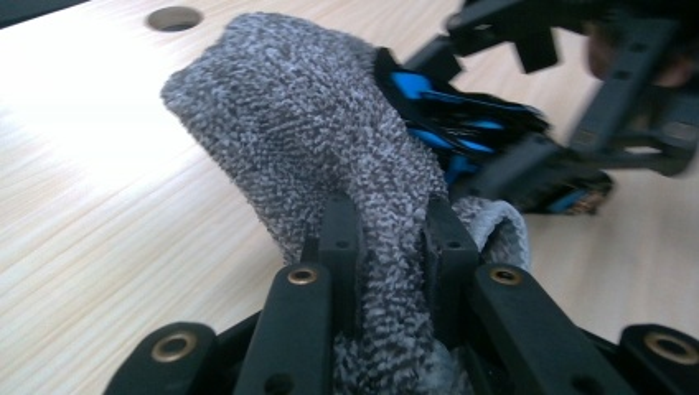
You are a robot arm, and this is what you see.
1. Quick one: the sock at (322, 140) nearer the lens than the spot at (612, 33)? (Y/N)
Y.
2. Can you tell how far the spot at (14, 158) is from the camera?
21.9 cm.
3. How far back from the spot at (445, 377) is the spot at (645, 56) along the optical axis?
3.7 cm.
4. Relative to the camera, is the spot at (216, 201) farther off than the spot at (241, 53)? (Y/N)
Y.
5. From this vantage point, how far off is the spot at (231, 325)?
16.7 cm.
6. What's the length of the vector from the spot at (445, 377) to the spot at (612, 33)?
14.0 cm.
